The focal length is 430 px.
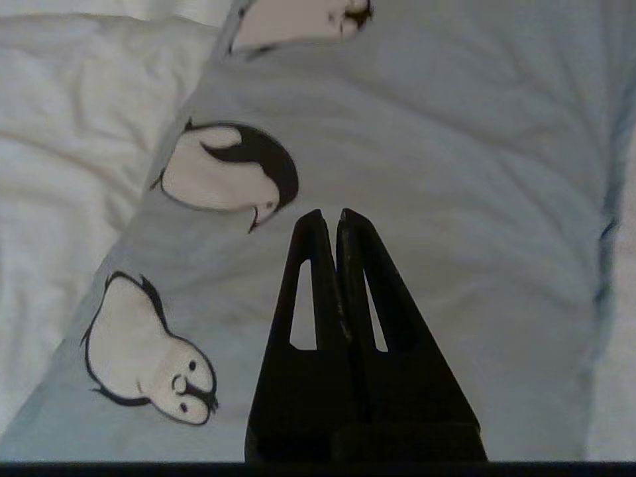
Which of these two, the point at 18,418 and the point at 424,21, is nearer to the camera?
the point at 424,21

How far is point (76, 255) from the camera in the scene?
37.4cm

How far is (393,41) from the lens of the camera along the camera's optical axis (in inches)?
9.64

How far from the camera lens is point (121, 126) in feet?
1.384

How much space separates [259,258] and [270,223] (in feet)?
0.062

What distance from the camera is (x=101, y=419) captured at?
237 millimetres

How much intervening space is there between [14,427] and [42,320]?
3.30 inches

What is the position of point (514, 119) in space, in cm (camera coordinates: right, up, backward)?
(10.6, 6.4, -23.3)

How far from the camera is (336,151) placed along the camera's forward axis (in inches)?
8.95

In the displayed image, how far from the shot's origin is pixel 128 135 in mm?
420

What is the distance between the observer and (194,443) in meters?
0.211

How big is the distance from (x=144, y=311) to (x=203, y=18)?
36.7 centimetres

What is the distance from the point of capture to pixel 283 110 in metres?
0.249

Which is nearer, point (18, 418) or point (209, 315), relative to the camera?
point (209, 315)

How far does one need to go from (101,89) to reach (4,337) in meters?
0.253

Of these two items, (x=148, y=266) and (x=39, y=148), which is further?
(x=39, y=148)

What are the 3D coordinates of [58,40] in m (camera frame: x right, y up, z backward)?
(-0.271, 0.207, -0.435)

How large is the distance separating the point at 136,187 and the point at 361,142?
265 mm

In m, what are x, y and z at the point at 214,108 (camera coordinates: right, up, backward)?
(-0.069, 0.086, -0.282)

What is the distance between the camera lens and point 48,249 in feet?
1.215

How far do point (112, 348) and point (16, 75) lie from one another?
338 mm
